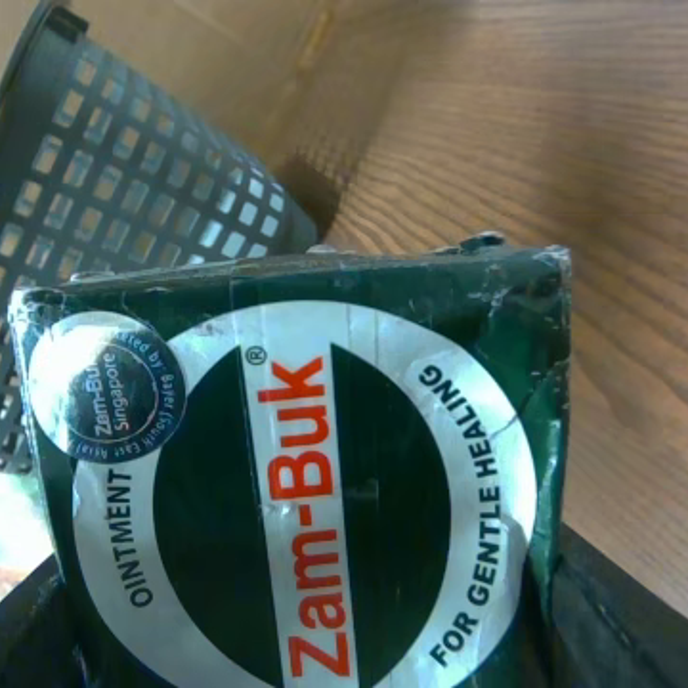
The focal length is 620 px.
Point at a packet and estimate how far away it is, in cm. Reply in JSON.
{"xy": [299, 409], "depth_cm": 7.0}
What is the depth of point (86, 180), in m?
0.46
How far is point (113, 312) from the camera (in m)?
0.07
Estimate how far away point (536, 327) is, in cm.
6.8
